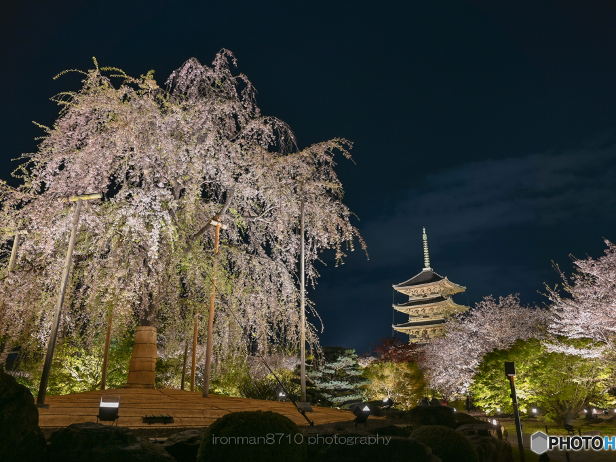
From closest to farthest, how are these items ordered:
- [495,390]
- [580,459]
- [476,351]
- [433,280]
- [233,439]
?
1. [233,439]
2. [580,459]
3. [495,390]
4. [476,351]
5. [433,280]

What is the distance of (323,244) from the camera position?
10.1 metres

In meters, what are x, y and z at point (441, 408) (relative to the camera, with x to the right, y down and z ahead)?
(2.95, 3.92, 8.83)

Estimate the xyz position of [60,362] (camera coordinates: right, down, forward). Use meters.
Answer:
(-9.68, 5.14, 15.46)

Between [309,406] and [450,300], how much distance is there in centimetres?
4588

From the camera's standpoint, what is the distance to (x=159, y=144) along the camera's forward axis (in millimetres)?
8541

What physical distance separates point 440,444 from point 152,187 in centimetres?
683

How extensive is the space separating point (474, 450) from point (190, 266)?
243 inches

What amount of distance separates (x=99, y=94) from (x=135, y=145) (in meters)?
1.66

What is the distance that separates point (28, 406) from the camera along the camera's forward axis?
3.67m

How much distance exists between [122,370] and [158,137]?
12.8m

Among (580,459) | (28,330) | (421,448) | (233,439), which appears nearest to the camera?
(233,439)

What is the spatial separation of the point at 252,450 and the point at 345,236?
6.95 metres

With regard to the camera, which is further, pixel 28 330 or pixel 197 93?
pixel 197 93

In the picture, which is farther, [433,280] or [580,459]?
[433,280]

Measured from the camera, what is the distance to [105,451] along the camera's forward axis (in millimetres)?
3627

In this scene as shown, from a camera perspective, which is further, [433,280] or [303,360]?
[433,280]

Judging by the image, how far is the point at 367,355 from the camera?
33.3 m

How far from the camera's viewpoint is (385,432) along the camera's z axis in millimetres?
5418

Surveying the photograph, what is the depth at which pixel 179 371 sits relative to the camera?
17.5m

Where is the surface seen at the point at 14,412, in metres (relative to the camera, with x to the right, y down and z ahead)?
(-2.65, 1.64, 3.56)

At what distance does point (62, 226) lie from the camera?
27.2 ft

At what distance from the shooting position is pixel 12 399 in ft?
11.9
